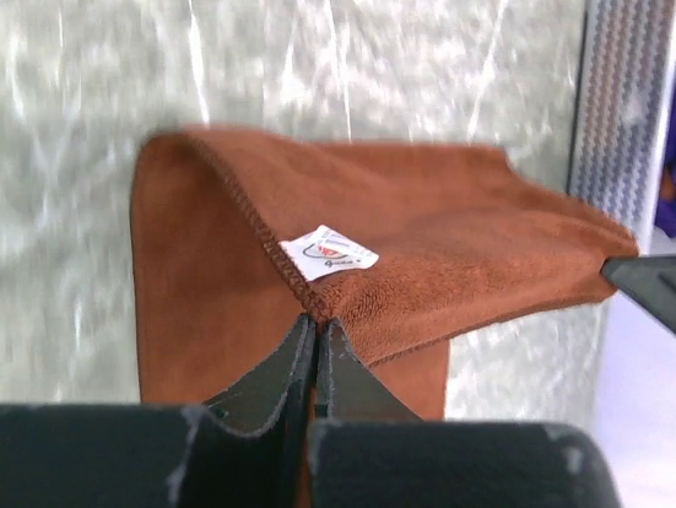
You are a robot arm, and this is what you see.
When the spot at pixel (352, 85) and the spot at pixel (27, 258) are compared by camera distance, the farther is the spot at pixel (352, 85).
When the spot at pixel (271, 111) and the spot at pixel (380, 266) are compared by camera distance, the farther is the spot at pixel (271, 111).
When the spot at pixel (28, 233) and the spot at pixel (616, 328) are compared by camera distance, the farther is the spot at pixel (616, 328).
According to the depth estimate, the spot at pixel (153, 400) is 0.285 m from the camera.
